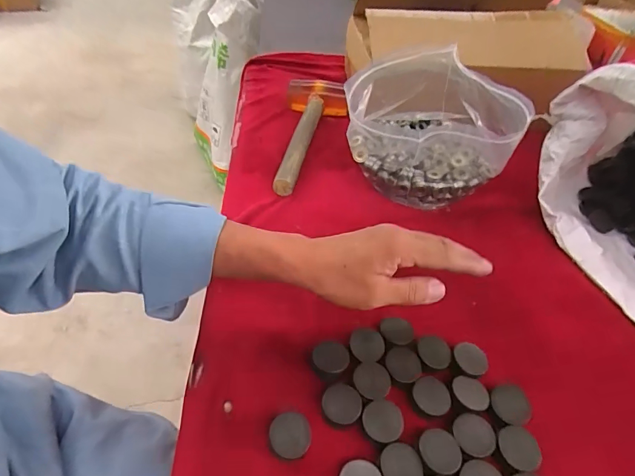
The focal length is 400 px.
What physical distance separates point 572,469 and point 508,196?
13.60 inches

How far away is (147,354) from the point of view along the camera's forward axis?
45.19 inches

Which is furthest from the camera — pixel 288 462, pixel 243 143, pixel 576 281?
pixel 243 143

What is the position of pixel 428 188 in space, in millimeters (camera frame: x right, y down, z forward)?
(146, -66, 528)

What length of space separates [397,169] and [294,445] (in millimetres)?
349

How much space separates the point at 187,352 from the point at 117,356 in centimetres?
20.4

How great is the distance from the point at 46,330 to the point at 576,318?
4.208ft

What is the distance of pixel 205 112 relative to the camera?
5.809ft

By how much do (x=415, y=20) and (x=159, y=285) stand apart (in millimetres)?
596

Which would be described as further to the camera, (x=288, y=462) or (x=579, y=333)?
(x=579, y=333)

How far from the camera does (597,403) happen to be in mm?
355

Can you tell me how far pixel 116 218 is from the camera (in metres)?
0.345

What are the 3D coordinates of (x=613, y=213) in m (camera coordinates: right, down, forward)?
(0.408, -0.034, 0.554)

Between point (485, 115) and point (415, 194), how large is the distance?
0.469 feet

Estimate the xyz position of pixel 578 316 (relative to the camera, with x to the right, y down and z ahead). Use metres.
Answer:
(0.280, 0.084, 0.433)

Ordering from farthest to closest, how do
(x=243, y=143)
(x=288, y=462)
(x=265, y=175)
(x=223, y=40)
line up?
(x=223, y=40), (x=243, y=143), (x=265, y=175), (x=288, y=462)

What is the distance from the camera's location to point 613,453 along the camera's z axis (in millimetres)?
326

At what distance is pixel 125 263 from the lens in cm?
34.7

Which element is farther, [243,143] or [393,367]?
[243,143]

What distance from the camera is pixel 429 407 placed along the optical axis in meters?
0.346

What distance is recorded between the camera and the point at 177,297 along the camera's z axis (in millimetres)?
369

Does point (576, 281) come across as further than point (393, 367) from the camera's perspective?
Yes

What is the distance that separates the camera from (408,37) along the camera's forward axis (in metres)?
0.701
